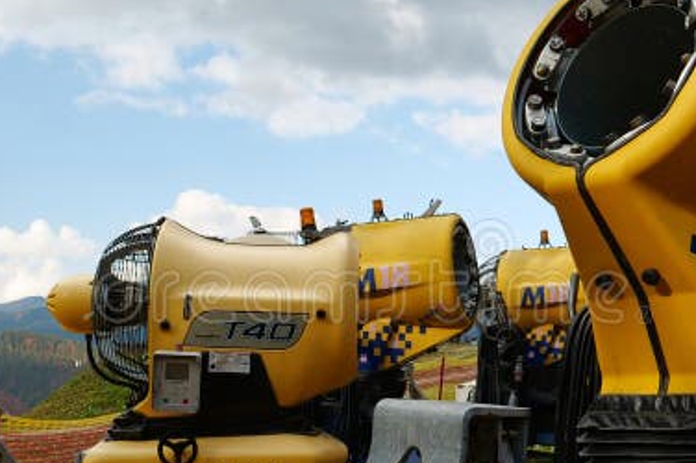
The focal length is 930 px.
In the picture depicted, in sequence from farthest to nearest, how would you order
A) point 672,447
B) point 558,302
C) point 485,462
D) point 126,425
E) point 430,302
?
1. point 558,302
2. point 430,302
3. point 126,425
4. point 672,447
5. point 485,462

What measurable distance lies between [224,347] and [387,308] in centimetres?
166

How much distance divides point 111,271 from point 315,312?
109 cm

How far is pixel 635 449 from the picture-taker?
102 inches

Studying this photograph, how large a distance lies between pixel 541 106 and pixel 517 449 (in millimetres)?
1298

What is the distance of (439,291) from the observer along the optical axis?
604 centimetres

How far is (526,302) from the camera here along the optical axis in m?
9.82

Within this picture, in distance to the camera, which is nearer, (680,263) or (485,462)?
(485,462)

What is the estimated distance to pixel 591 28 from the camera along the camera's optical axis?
2857mm

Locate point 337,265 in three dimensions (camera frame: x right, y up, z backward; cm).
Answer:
(-5, -18, -488)

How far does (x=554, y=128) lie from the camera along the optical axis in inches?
110

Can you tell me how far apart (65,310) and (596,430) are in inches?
133

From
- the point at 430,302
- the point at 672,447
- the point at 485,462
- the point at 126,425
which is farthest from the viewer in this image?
the point at 430,302

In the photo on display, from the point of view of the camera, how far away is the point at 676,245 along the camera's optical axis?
2550 mm

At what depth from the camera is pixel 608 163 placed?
2.53 meters

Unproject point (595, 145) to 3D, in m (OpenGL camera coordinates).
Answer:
(0.73, 0.25, -2.73)

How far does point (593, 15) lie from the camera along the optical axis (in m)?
2.84

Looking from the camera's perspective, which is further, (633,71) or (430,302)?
(430,302)

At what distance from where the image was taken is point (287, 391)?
4792mm

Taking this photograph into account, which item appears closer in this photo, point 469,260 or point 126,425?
point 126,425

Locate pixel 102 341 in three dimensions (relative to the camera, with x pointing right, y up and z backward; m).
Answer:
(-1.29, -0.58, -4.91)

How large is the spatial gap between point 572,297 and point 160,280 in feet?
13.7

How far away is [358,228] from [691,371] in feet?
13.9
